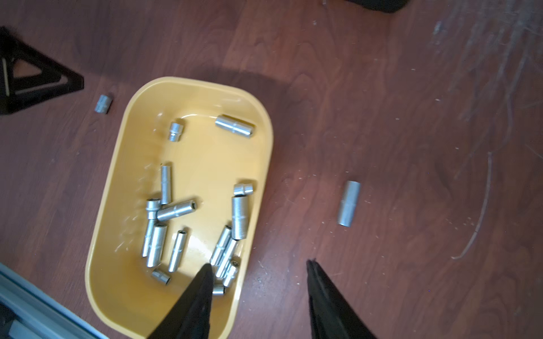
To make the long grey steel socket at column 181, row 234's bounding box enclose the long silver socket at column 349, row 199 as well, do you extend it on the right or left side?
right
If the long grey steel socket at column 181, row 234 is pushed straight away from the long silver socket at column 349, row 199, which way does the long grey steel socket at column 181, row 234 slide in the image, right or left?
left
